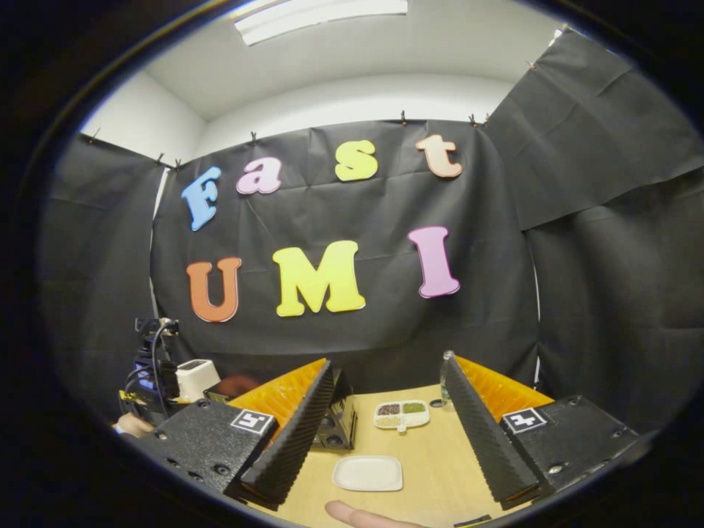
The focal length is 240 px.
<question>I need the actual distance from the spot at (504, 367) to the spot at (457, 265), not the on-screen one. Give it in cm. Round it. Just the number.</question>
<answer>54</answer>
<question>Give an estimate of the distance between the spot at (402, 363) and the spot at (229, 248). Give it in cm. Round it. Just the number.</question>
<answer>90</answer>
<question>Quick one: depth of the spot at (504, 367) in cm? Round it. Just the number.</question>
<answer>72</answer>
